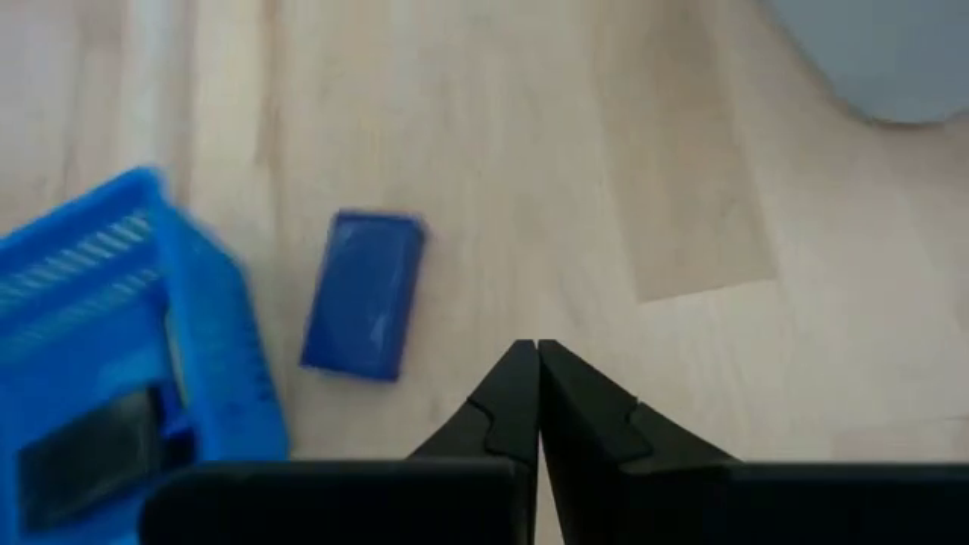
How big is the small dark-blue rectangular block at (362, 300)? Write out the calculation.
Actual span ≈ 6.0 cm
Edges: (349, 373), (379, 213)
Span in the image = √((379 - 349)² + (373 - 213)²) = 163 px
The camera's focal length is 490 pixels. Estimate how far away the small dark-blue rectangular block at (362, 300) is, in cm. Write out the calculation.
Distance = focal length × actual span / span in the image = 490 × 6.0 / 163 = 18.0 cm
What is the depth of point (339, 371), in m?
0.176
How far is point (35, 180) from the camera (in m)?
0.259
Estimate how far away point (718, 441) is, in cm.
15.8
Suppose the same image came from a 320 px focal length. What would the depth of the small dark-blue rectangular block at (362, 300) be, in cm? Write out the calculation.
Distance = focal length × actual span / span in the image = 320 × 6.0 / 163 = 11.8 cm
